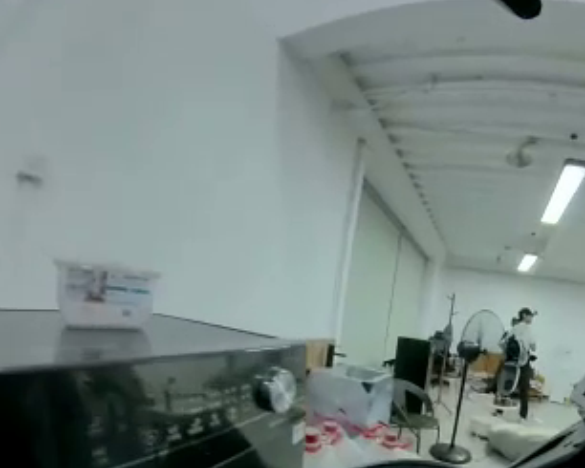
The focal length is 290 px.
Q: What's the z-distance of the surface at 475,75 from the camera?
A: I'd estimate 68.6 in.
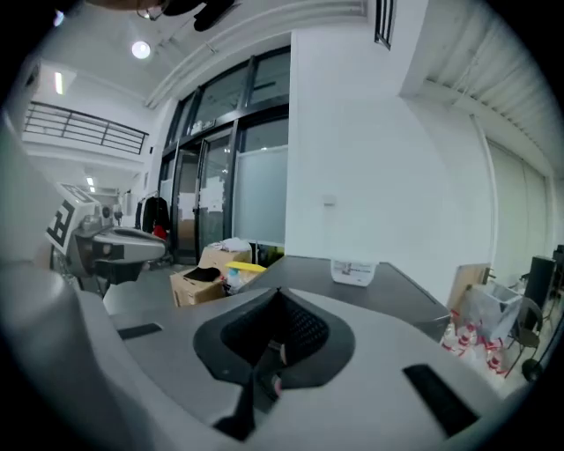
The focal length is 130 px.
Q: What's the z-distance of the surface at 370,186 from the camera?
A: I'd estimate 37.6 in.
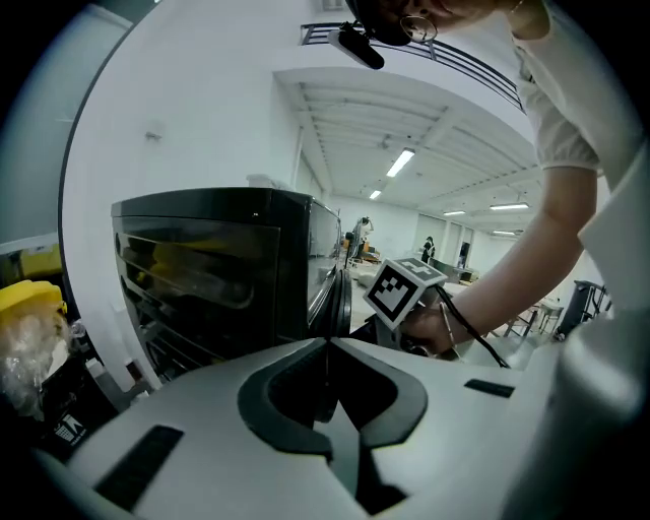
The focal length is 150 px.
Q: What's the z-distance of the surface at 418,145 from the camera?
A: I'd estimate 81.6 in.
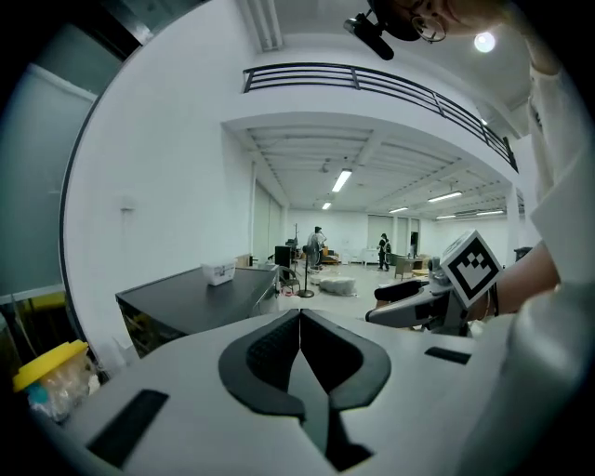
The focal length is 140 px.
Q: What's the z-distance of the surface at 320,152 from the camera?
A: I'd estimate 93.5 in.
